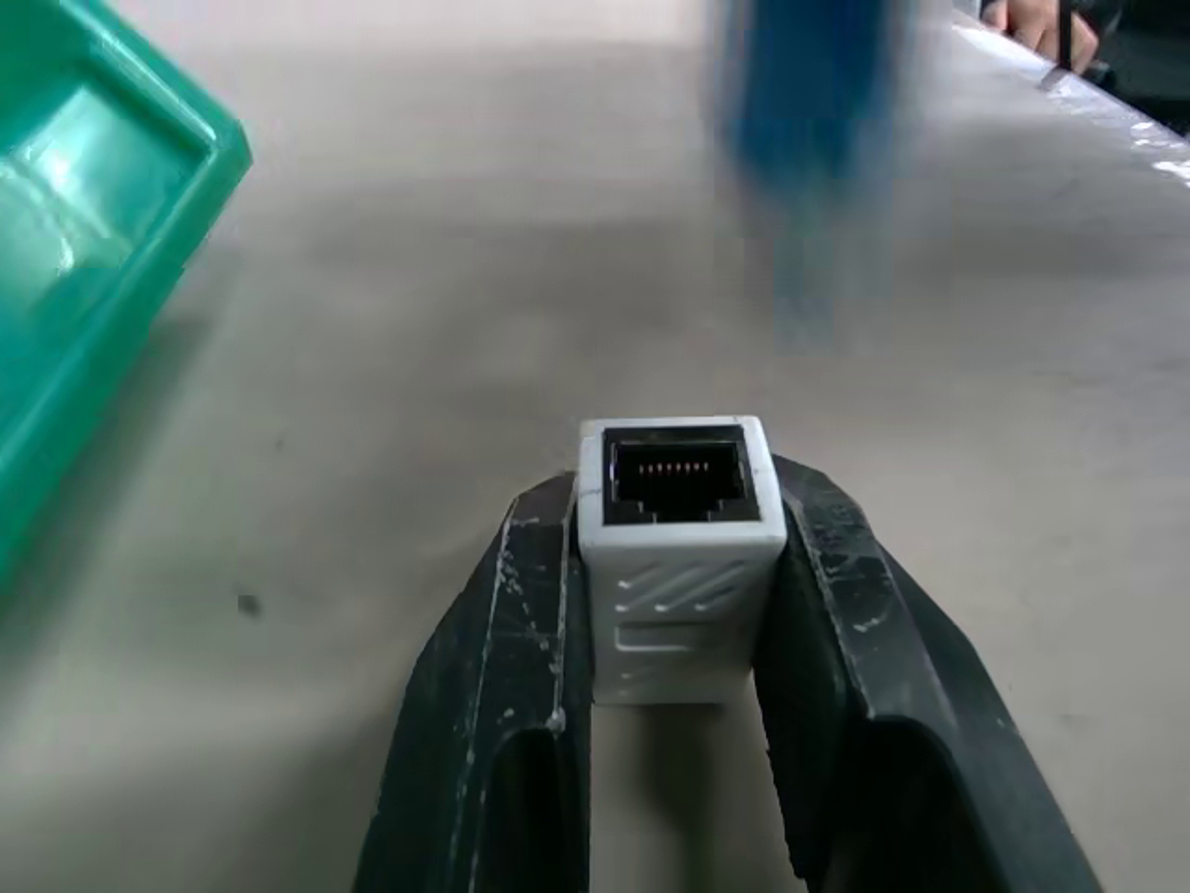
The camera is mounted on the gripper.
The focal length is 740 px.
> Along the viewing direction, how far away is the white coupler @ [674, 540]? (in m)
Somewhere near 0.074 m.
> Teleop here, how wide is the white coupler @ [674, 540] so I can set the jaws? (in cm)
Around 2.0 cm, I'd say.
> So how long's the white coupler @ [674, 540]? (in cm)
3.4 cm end to end.
